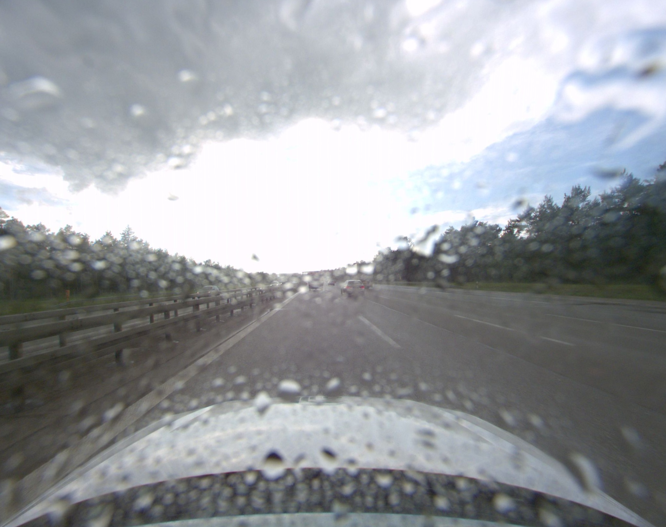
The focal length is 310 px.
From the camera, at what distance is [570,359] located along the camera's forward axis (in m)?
5.98

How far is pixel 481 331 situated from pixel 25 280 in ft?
223

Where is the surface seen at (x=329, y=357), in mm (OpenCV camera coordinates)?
(-98, 1851, 6181)

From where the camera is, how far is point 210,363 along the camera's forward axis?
573 cm

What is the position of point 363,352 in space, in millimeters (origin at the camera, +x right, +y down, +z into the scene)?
(593, 1835, 6508)

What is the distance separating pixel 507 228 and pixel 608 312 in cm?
5110

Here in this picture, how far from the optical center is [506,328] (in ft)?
31.9

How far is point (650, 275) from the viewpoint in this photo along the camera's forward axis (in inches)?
1526

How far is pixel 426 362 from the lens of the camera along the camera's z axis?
573cm

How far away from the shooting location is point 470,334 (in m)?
8.72

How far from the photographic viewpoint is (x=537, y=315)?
12.8 m

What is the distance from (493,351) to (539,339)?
7.06 ft

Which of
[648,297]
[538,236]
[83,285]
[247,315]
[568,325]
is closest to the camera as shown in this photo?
[568,325]

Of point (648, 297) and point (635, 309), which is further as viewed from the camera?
point (648, 297)

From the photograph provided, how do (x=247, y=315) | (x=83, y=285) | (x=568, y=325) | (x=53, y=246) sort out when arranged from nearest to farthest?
(x=568, y=325) < (x=247, y=315) < (x=53, y=246) < (x=83, y=285)

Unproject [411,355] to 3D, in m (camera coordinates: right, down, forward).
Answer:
(1.50, 1.79, 6.18)

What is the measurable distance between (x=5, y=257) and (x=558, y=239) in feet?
259

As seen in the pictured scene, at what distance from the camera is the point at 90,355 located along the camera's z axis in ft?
14.6

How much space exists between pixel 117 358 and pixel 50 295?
67033mm

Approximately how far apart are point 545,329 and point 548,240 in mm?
41625

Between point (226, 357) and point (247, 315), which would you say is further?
point (247, 315)

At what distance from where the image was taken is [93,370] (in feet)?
16.9

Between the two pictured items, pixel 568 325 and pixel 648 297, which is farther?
pixel 648 297
